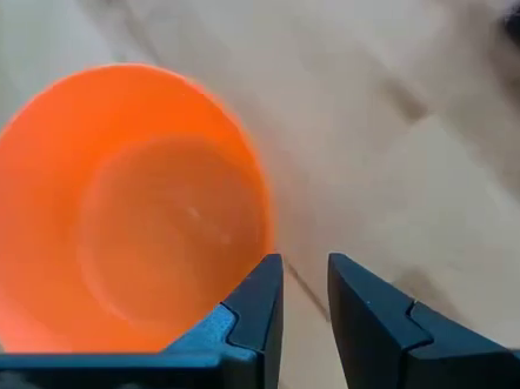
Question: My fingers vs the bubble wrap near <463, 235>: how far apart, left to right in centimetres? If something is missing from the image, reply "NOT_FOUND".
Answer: NOT_FOUND

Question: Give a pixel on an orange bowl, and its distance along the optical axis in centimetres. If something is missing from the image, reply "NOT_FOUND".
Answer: <119, 212>, 18 centimetres

